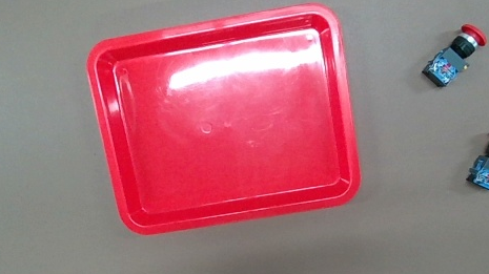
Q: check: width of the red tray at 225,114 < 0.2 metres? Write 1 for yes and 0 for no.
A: 0
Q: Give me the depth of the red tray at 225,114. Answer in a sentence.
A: Looking through the camera, the red tray at 225,114 is about 0.561 metres away.
